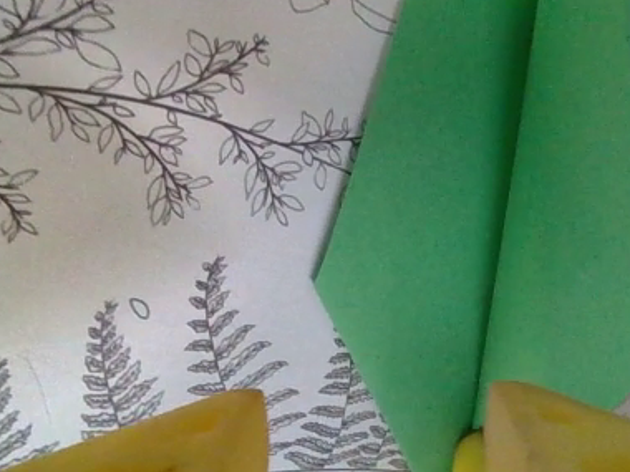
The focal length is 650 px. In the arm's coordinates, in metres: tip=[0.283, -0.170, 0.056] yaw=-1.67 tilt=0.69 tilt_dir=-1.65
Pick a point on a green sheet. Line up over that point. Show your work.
Green sheet: pixel (428, 237)
Where the gripper would land: (236, 291)
Offset right in the picture ≈ 0.048 m
Offset up in the picture ≈ -0.005 m, ignoring height (the point only appears above the landing spot because of the viewpoint)
Picture right, in the arm's axes = (cos(yaw), sin(yaw)) = (cos(-1.67), sin(-1.67)) = (-0.099, -0.995)
Picture up, in the arm's axes = (-sin(yaw), cos(yaw)) = (0.995, -0.099)
Move = offset right × picture right + offset up × picture up = 0.048 × (-0.099, -0.995) + (-0.005) × (0.995, -0.099) = (-0.010, -0.047) m
Goal = tip + move = (0.283, -0.170) + (-0.010, -0.047) = (0.273, -0.217) m
Distance to move = √((-0.010)² + (-0.047)²) = 0.048 m
Lined up before moving (within 0.02 m)? 0.048 ≥ 0.02, so no
